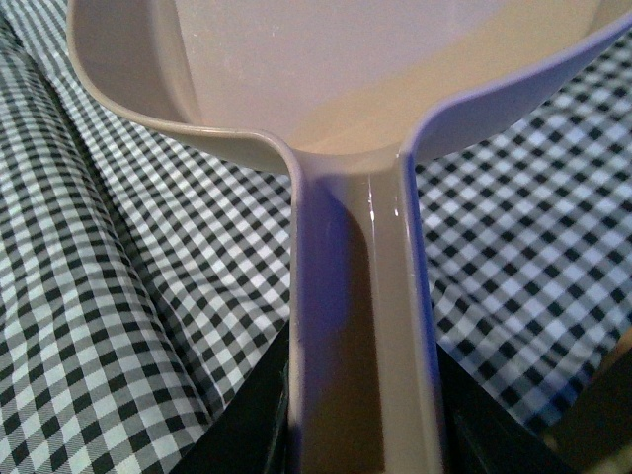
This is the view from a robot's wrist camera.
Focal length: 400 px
I want the one farther from the camera, the point at x=220, y=75 or the point at x=488, y=216. The point at x=488, y=216
Work out how far the point at x=307, y=459 is from the camera's viewpoint. Report lengths in metres. Roughly 0.072 m
How far into the scene is the point at x=31, y=20, counting from the camera? Report lengths in metres. Roughly 0.721 m
